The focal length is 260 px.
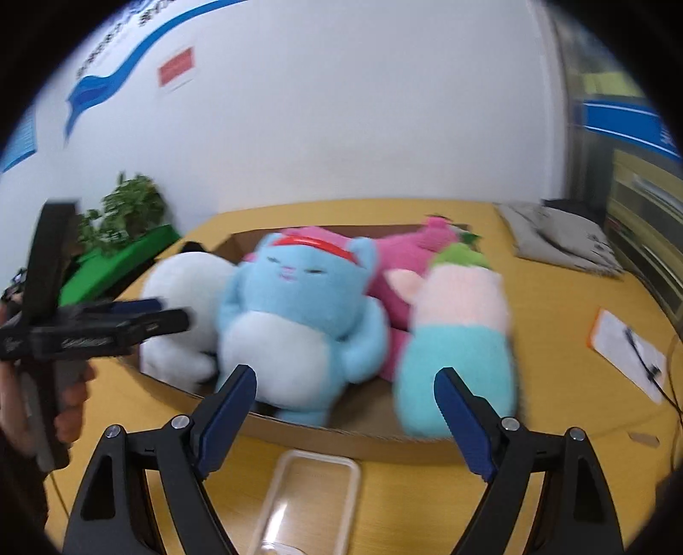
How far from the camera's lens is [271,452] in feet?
0.73

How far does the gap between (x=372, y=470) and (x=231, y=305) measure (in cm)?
21.9

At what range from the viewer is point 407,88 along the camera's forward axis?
59.9cm

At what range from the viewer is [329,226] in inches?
17.75

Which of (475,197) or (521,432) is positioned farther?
(475,197)

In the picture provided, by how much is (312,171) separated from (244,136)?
0.995 feet

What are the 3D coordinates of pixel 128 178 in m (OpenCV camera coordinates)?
(-1.188, -0.646, 0.999)

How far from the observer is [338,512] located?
16.9cm

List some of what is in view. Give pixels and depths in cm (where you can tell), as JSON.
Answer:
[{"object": "pen", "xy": [629, 336]}, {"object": "green plant box", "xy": [120, 265], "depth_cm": 84.5}, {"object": "clear plastic tray", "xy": [307, 500]}]

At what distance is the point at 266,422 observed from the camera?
0.18 meters

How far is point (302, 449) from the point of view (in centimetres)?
22.2

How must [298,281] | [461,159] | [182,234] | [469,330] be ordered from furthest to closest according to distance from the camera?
[182,234] > [461,159] > [298,281] > [469,330]

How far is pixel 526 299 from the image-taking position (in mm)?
352

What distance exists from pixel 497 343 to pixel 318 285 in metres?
0.15

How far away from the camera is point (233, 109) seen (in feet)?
2.41

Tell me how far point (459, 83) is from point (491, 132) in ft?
0.59

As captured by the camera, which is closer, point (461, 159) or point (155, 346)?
point (155, 346)

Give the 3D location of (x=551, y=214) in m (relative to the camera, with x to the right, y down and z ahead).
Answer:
(0.483, -0.187, 0.450)
